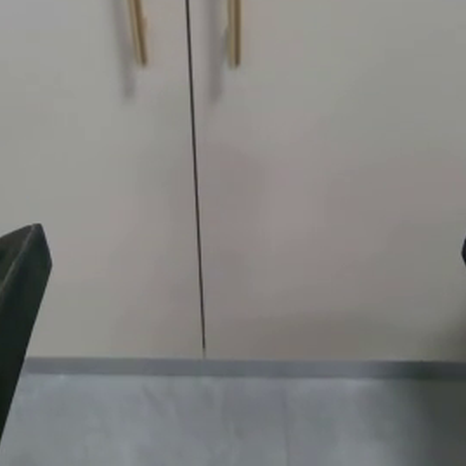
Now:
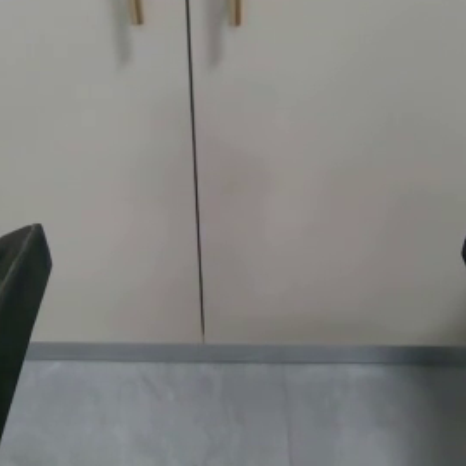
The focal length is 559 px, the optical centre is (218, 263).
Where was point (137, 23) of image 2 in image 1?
[141, 61]
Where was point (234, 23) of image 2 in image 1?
[234, 62]
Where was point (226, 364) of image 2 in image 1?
[226, 378]
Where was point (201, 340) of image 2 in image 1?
[202, 354]
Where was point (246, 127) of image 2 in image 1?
[246, 156]
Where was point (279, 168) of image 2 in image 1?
[278, 195]
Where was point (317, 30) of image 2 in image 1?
[314, 67]
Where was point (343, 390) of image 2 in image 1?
[341, 404]
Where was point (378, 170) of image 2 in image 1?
[373, 196]
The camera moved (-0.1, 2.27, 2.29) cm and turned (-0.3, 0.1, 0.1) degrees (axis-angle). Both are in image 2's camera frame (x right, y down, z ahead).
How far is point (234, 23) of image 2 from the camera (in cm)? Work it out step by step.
Match in image 1: (234, 62)
Lens distortion: small
Corrected for the turn = (234, 62) rotated by (0.3, -0.1, -0.1) degrees = (233, 59)
Shift in y = 59 − 23 = 36 px
Pixels from centre = 59 − 263 = -204 px
Depth = (focal length × move down − pixels from centre × move ahead) ÷ shift = (559 × 2.27 − (-204) × 2.29) ÷ 36 = (1268.93 − (-467.16)) ÷ 36 = 1736.09 ÷ 36 = 48.2 cm
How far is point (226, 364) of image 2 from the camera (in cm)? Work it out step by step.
Match in image 1: (226, 378)
Lens distortion: small
Corrected for the turn = (226, 378) rotated by (0.3, -0.1, -0.1) degrees = (225, 375)
Shift in y = 375 − 364 = 11 px
Pixels from centre = 375 − 263 = 112 px
Depth = (focal length × move down − pixels from centre × move ahead) ÷ shift = (559 × 2.27 − 112 × 2.29) ÷ 11 = (1268.93 − 256.48) ÷ 11 = 1012.45 ÷ 11 = 92.0 cm
